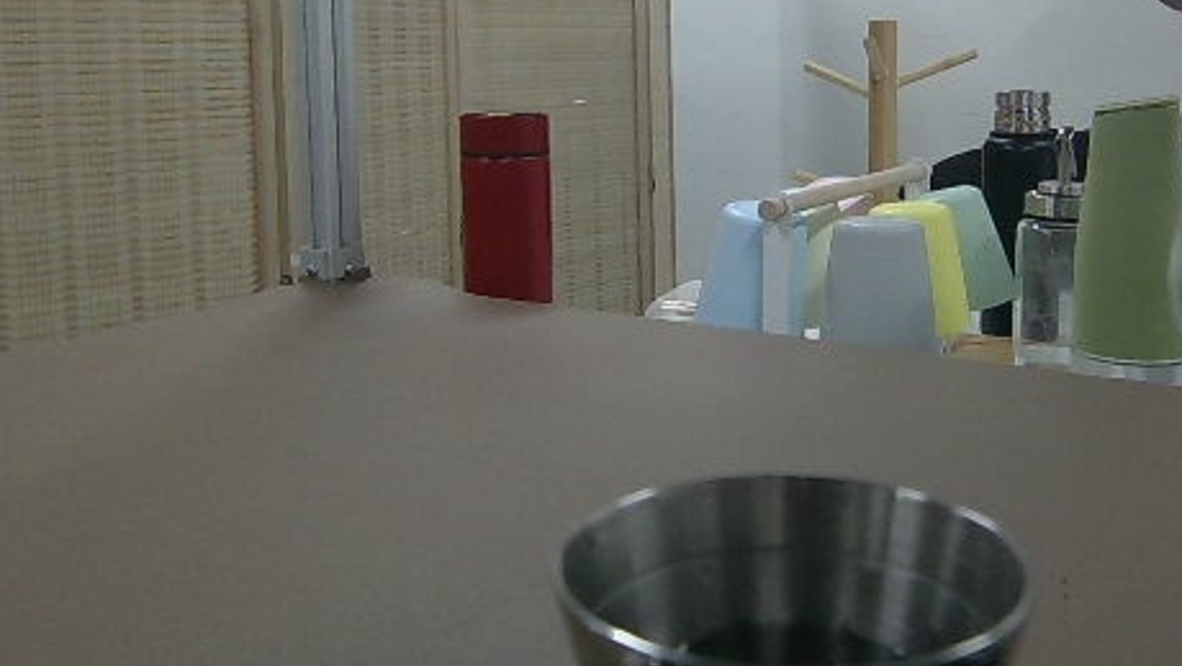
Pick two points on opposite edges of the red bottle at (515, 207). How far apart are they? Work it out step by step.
Actual size ≈ 5.8 cm
Opposite edges: (464, 209), (549, 207)
Size in the image = √((549 - 464)² + (209 - 207)²) = 85 px
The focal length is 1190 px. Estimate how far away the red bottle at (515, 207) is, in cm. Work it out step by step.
Distance from the camera = focal length · actual size / size in the image = 1190 · 5.8 / 85 = 81.2 cm
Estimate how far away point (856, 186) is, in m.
0.83
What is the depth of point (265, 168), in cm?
134.9
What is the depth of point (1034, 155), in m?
1.04
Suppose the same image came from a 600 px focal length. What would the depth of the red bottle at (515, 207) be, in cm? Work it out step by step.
Distance from the camera = focal length · actual size / size in the image = 600 · 5.8 / 85 = 40.9 cm
